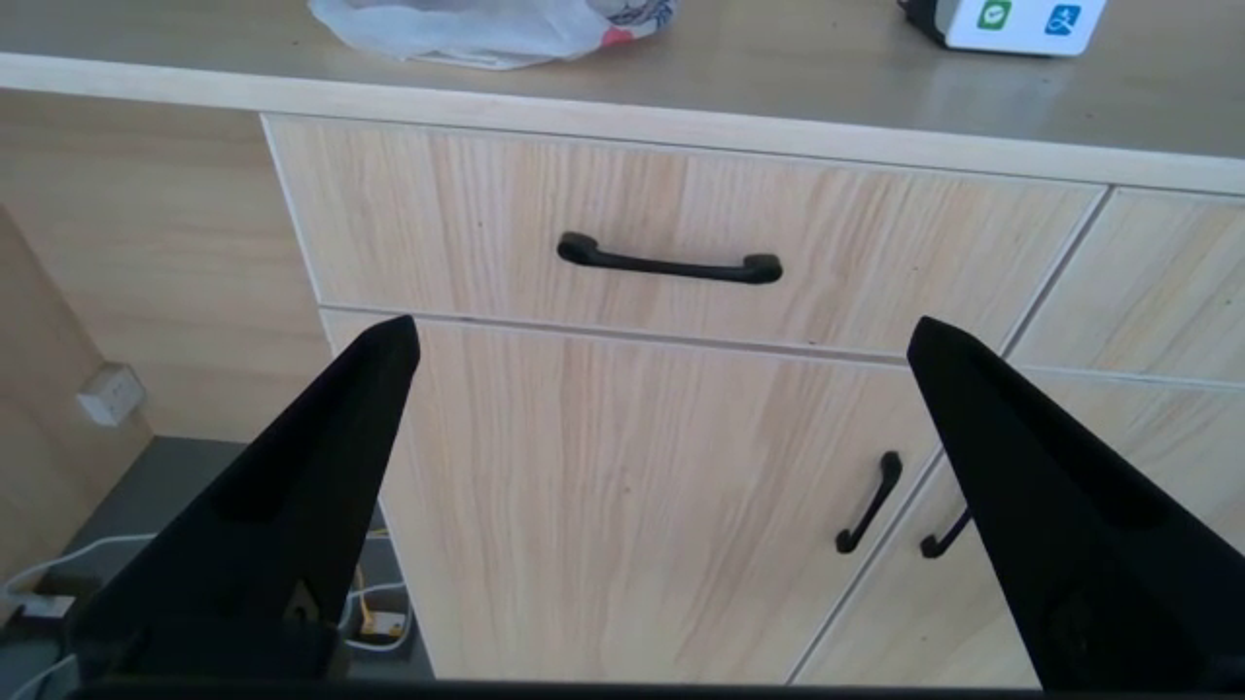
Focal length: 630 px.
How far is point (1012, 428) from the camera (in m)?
0.094
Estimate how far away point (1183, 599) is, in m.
0.068
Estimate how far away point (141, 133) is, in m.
0.811
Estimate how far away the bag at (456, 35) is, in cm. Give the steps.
Real size ≈ 16.6 cm
Opposite edges: (337, 35), (646, 35)
Size in the image = 646 − 337 = 309 px
Depth = focal length × real size ÷ size in the image = 630 × 16.6 ÷ 309 = 33.8 cm
